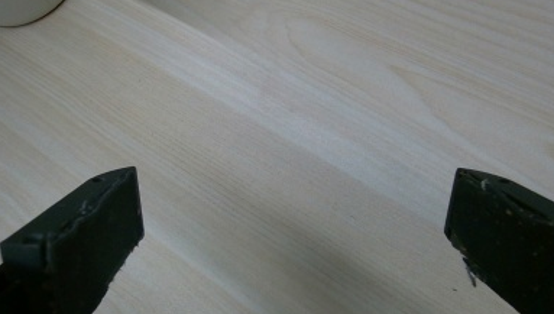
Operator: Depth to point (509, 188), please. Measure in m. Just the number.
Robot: 0.075
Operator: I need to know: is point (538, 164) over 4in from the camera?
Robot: yep
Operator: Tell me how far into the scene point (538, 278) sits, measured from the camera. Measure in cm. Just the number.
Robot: 6.6
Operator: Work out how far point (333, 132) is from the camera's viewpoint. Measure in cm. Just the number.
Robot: 17.3
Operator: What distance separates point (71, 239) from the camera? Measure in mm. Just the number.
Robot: 60
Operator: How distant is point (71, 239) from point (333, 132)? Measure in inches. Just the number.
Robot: 5.4
